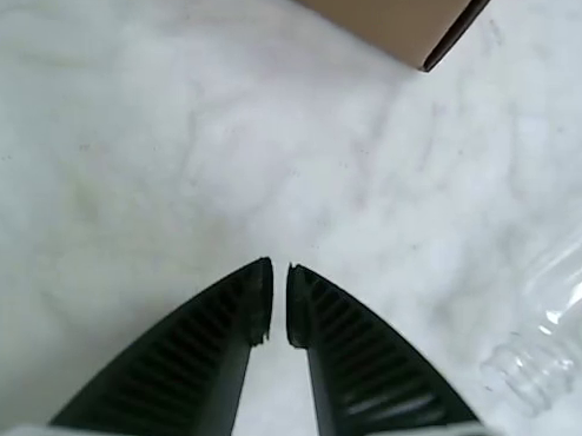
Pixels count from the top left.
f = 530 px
- pixel [325, 231] camera range: 7 inches.
- pixel [365, 87] distance from lens: 7 inches.
- distance camera to pixel [64, 342]: 6 inches.
- pixel [508, 103] camera distance: 7 inches.
- distance camera to pixel [308, 178]: 7 inches.
- pixel [495, 173] camera range: 7 inches.
- point-to-point distance pixel [64, 342]–pixel [495, 173]: 6 inches.
